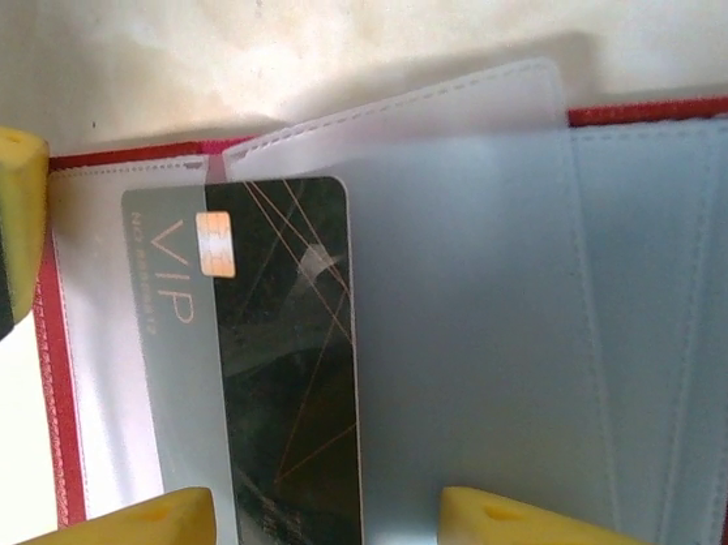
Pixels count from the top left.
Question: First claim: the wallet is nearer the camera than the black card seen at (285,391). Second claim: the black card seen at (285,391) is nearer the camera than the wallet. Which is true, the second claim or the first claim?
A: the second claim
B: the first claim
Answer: A

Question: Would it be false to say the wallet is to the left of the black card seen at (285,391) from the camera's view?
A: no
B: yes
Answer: A

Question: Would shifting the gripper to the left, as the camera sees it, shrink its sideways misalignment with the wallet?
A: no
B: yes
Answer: B

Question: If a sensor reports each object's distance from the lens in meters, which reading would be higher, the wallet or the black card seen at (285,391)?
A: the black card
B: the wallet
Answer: B

